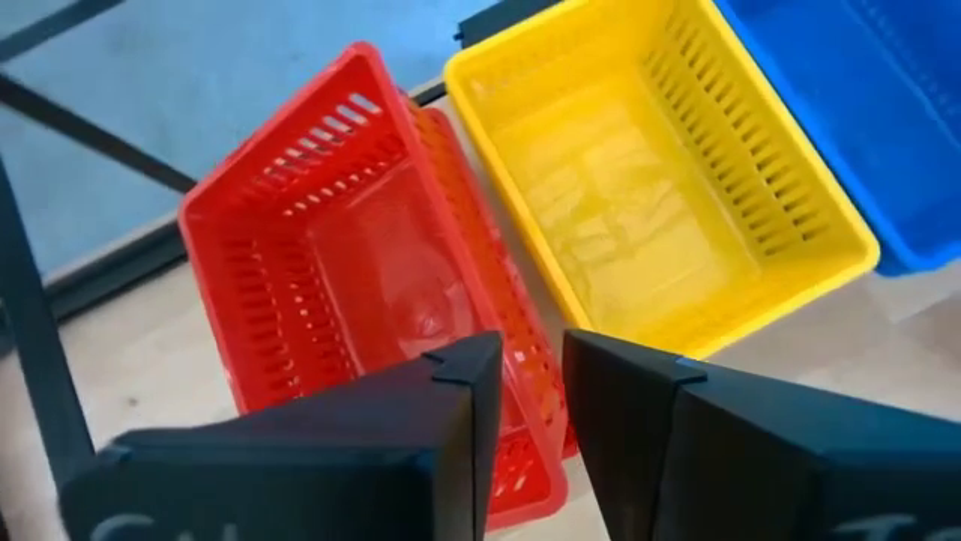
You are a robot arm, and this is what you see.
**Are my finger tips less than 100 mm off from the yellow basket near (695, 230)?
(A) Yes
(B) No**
B

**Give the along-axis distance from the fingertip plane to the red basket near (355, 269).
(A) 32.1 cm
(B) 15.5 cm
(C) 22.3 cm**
B

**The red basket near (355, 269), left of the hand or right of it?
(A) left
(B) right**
A

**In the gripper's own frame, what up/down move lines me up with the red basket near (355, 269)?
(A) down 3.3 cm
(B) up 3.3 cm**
A

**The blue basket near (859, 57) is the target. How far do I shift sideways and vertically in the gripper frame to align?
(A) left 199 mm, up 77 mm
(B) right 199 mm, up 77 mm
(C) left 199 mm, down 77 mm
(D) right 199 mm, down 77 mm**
B

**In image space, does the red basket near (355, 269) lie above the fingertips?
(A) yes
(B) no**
A

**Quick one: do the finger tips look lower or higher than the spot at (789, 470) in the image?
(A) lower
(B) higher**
B

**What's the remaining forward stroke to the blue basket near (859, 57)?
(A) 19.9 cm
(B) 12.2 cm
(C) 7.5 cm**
A

